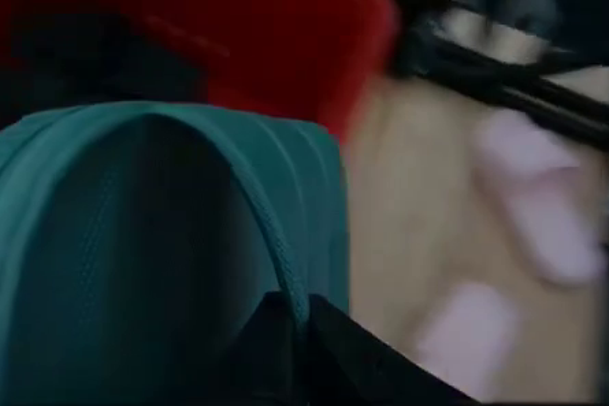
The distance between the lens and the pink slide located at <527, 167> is 54.8 centimetres.
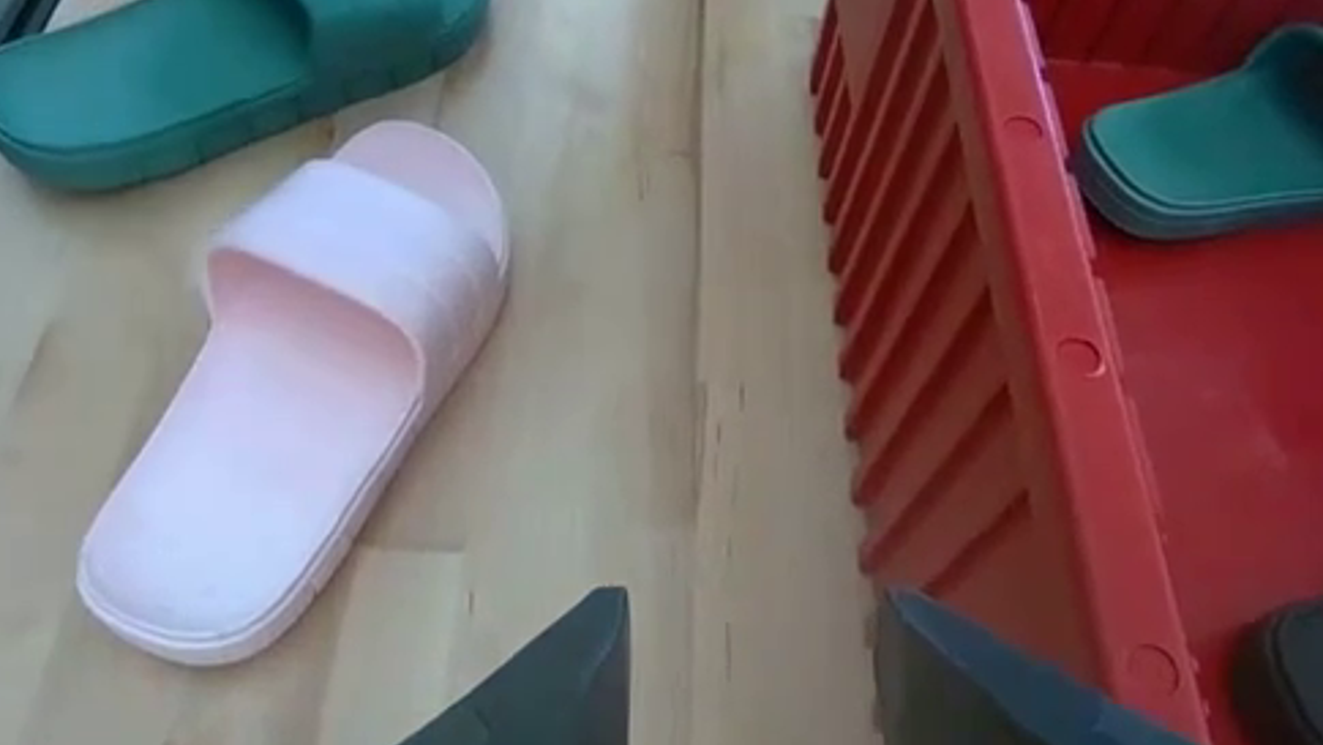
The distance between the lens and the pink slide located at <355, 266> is 33.1 centimetres.
